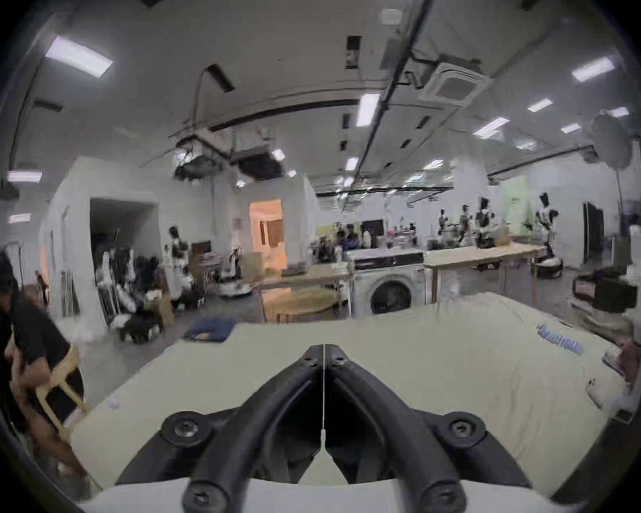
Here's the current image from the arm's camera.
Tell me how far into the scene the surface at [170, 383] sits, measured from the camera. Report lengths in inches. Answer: 20.2
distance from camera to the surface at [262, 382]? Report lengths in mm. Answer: 586
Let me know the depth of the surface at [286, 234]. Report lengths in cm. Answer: 639.3
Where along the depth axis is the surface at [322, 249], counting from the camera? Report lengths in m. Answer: 2.887
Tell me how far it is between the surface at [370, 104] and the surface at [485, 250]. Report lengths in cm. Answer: 313.7
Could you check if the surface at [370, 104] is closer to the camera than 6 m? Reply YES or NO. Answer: YES
